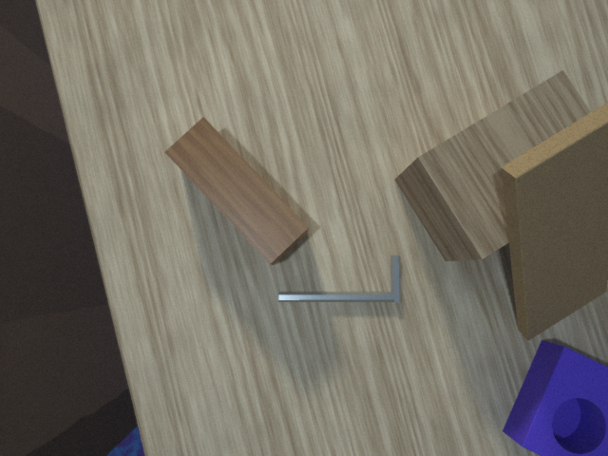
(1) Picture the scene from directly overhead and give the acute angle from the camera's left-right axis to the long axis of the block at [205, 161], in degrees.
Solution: 47
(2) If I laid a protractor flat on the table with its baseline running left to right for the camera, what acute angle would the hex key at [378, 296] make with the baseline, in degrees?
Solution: 0
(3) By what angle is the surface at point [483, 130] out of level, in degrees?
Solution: 0
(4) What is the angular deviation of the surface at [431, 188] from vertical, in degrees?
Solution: 1
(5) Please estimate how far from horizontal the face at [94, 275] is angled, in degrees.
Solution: 90
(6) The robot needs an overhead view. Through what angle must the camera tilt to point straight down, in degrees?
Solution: 5
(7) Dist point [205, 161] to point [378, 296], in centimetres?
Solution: 14.3
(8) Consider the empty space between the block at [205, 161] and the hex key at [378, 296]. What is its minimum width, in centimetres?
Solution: 1.9
